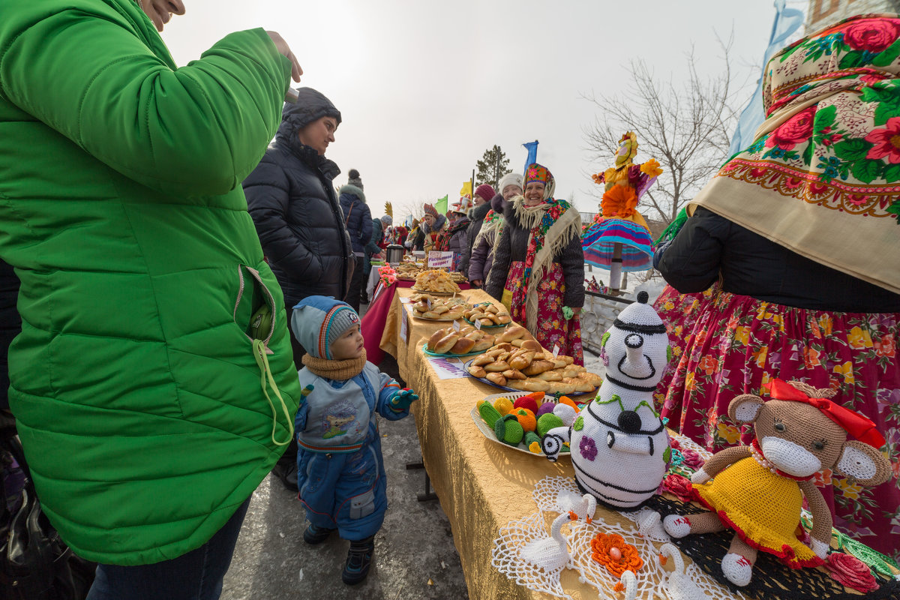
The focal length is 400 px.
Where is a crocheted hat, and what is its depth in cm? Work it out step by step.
Location: (321, 323)
Endpoints: (297, 337), (349, 306)
Span in pixels = √((349 − 297)² + (337 − 306)²) = 61 px
True span ≈ 16.5 cm
Depth = focal length × true span ÷ span in pixels = 400 × 16.5 ÷ 61 = 108.2 cm
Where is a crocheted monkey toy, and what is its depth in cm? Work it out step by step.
Location: (780, 477)
Endpoints: (723, 572), (845, 409)
Span in pixels = √((845 − 723)² + (572 − 409)²) = 204 px
True span ≈ 27.1 cm
Depth = focal length × true span ÷ span in pixels = 400 × 27.1 ÷ 204 = 53.1 cm
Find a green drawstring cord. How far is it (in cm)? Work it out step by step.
Location: (274, 388)
Endpoints: (256, 339), (287, 443)
Span in pixels = √((287 − 256)² + (443 − 339)²) = 109 px
True span ≈ 18.0 cm
Depth = focal length × true span ÷ span in pixels = 400 × 18.0 ÷ 109 = 66.1 cm
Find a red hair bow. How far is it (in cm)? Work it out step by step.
Location: (832, 413)
Endpoints: (769, 383), (883, 439)
Span in pixels = √((883 − 769)² + (439 − 383)²) = 127 px
True span ≈ 16.0 cm
Depth = focal length × true span ÷ span in pixels = 400 × 16.0 ÷ 127 = 50.4 cm
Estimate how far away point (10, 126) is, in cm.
48.3
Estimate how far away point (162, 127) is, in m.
0.489
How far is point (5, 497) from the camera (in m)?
0.656
